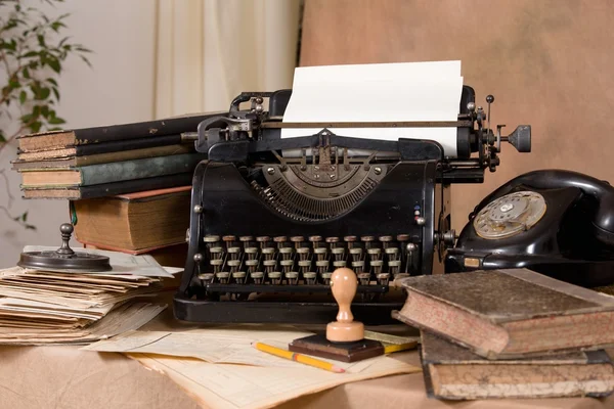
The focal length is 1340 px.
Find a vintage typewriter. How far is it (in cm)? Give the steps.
Location: (321, 212)
Edges: (189, 252), (530, 144)
Apparent span = √((530 - 189)² + (252 - 144)²) = 358 px
Physical span ≈ 42.1 cm
Distance from the camera = focal length · physical span / apparent span = 1340 · 42.1 / 358 = 157.6 cm
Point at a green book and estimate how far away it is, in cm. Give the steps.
Location: (110, 172)
Edges: (22, 182), (204, 157)
Apparent span = √((204 - 22)² + (182 - 157)²) = 184 px
Physical span ≈ 23.8 cm
Distance from the camera = focal length · physical span / apparent span = 1340 · 23.8 / 184 = 173.3 cm
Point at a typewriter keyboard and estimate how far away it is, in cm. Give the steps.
Location: (305, 259)
Edges: (196, 261), (418, 257)
Apparent span = √((418 - 196)² + (261 - 257)²) = 222 px
Physical span ≈ 25.5 cm
Distance from the camera = focal length · physical span / apparent span = 1340 · 25.5 / 222 = 153.9 cm
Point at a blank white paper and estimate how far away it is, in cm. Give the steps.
Location: (378, 98)
Edges: (290, 100), (459, 100)
Apparent span = 459 - 290 = 169 px
Physical span ≈ 22.1 cm
Distance from the camera = focal length · physical span / apparent span = 1340 · 22.1 / 169 = 175.2 cm
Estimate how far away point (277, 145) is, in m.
1.634
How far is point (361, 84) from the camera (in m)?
1.761
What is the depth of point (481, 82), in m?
2.173
